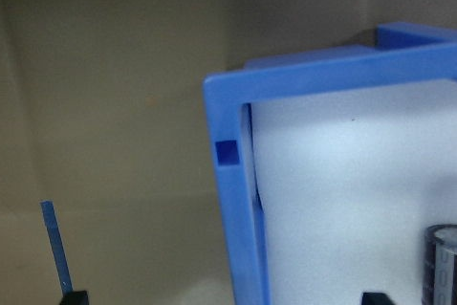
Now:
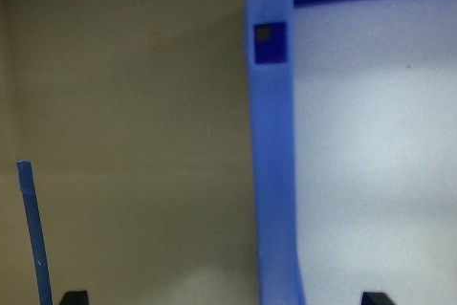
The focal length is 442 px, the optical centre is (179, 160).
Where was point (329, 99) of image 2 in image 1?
[294, 144]
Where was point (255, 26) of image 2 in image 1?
[216, 142]
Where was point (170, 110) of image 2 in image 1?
[166, 156]
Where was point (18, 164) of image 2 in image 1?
[42, 204]
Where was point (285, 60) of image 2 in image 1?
[238, 162]
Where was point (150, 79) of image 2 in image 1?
[148, 132]
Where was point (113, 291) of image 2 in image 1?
[128, 303]
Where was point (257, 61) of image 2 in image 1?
[219, 164]
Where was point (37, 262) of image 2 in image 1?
[63, 283]
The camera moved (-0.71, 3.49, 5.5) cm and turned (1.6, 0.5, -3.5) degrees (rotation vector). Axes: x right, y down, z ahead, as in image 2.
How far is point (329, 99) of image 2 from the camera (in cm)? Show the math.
Same point in image 1: (294, 144)
Lens distortion: small
With the camera's turn undone = (294, 144) rotated by (-1.6, -0.5, 3.5) degrees = (290, 163)
Shift in y = 163 - 99 = 64 px
Pixels from centre = 163 - 160 = 3 px
Depth = (focal length * move down - pixels from centre * move ahead) / shift = (442 * 3.49 - 3 * 5.5) / 64 = (1542.58 - 16.5) / 64 = 1526.08 / 64 = 23.8 cm
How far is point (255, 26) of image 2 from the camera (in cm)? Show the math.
Same point in image 1: (216, 142)
Lens distortion: small
With the camera's turn undone = (216, 142) rotated by (-1.6, -0.5, 3.5) degrees = (213, 157)
Shift in y = 157 - 26 = 131 px
Pixels from centre = 157 - 160 = -3 px
Depth = (focal length * move down - pixels from centre * move ahead) / shift = (442 * 3.49 - (-3) * 5.5) / 131 = (1542.58 - (-16.5)) / 131 = 1559.08 / 131 = 11.9 cm
